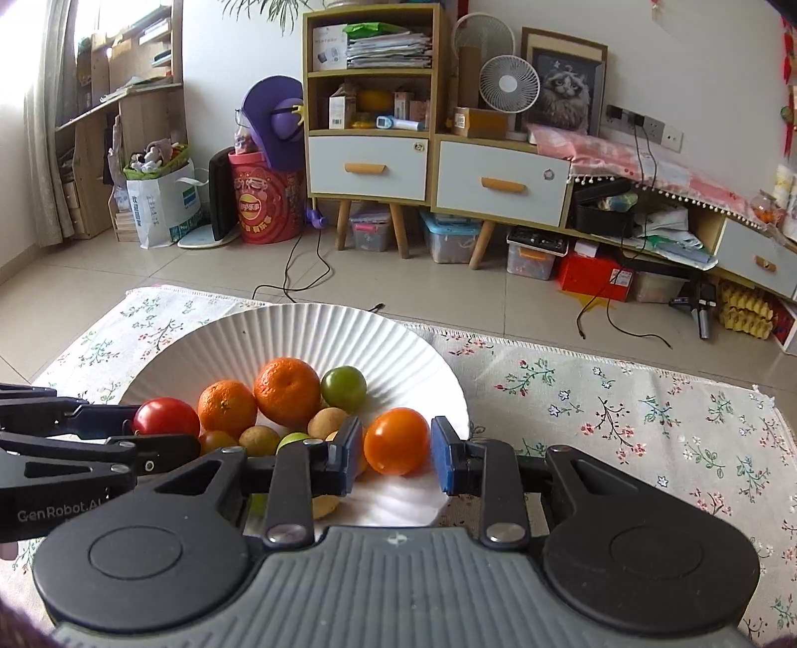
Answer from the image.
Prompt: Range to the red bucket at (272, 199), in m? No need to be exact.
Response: 1.17 m

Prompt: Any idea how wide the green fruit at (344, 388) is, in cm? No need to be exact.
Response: 3 cm

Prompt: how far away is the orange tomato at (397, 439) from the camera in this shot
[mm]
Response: 146 mm

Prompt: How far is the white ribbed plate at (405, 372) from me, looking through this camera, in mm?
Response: 229 mm

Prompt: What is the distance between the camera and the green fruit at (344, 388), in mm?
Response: 210 mm

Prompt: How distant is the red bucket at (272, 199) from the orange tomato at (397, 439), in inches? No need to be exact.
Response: 48 in

